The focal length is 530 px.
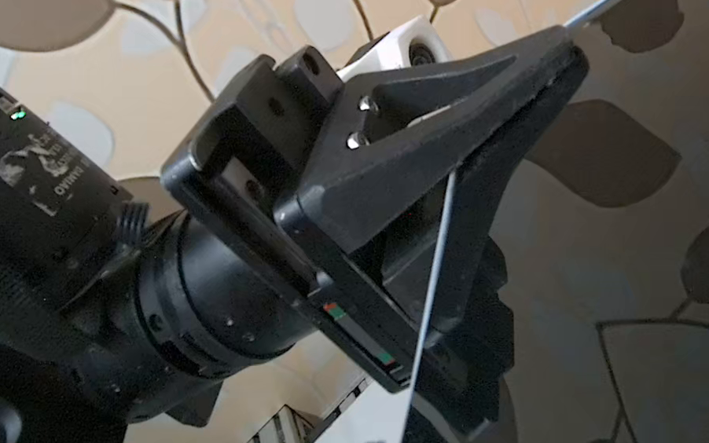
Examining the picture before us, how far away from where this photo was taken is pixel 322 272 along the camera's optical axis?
0.153 m

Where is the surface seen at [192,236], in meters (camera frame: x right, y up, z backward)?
(-0.049, -0.004, -0.180)

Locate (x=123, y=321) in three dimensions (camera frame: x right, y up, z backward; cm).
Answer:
(-7.4, -3.0, -19.3)

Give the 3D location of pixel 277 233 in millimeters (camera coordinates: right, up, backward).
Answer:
(-20, -3, -153)

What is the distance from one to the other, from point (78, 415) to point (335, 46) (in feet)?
1.395

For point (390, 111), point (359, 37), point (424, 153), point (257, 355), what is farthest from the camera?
point (359, 37)

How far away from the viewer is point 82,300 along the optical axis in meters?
0.198

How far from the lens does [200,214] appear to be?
0.147 metres

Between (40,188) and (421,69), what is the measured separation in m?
0.124

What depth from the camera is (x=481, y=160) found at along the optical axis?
13.6 cm

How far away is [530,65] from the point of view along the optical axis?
0.434ft

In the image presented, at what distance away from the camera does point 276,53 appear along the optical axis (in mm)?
539

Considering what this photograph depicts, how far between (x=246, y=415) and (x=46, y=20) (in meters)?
0.432

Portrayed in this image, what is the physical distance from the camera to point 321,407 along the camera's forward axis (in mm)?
688

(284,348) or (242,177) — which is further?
(284,348)

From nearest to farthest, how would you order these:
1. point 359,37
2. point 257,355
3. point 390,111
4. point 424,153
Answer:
1. point 424,153
2. point 390,111
3. point 257,355
4. point 359,37

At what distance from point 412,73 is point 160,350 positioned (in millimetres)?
119

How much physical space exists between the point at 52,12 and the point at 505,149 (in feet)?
1.559

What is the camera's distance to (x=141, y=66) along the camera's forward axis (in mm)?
513

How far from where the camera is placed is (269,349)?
0.188m

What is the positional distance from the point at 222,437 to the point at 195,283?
1.759 ft

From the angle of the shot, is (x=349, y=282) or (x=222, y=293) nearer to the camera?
(x=349, y=282)

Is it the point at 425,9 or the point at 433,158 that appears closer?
the point at 433,158
